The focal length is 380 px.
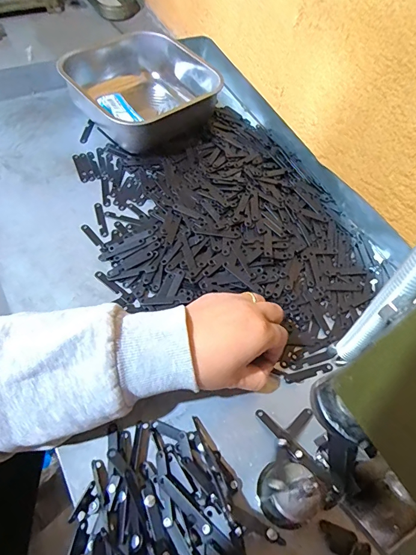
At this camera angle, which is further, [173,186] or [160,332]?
[173,186]

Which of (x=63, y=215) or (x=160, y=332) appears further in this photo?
(x=63, y=215)

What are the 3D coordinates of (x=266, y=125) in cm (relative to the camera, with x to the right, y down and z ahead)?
(8.6, -22.2, 56.1)

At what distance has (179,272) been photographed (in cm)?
40.2

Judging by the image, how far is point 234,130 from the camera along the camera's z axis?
0.547 meters

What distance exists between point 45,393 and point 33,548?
0.396m

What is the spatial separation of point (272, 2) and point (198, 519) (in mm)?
1740

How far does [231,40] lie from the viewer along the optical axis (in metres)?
1.644

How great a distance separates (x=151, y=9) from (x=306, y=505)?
2.531 meters

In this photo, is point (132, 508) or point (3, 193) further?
point (3, 193)

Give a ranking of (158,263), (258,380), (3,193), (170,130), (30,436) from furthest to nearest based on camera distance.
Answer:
(170,130), (3,193), (158,263), (258,380), (30,436)

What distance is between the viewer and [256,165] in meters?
0.493

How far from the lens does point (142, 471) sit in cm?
30.5

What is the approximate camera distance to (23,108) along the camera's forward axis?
0.533 meters

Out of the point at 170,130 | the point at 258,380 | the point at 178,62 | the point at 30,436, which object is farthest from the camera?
the point at 178,62

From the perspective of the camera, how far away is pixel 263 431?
0.336 metres

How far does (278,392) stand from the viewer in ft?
1.176

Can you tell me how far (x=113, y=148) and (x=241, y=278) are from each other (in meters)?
0.256

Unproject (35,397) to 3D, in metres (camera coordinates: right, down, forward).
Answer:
(-0.122, 0.085, 0.271)

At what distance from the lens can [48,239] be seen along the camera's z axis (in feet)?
1.380

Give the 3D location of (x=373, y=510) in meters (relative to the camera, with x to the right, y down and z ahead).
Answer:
(0.083, 0.116, 0.191)

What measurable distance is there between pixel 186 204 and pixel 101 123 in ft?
0.596

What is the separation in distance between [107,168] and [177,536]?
405mm
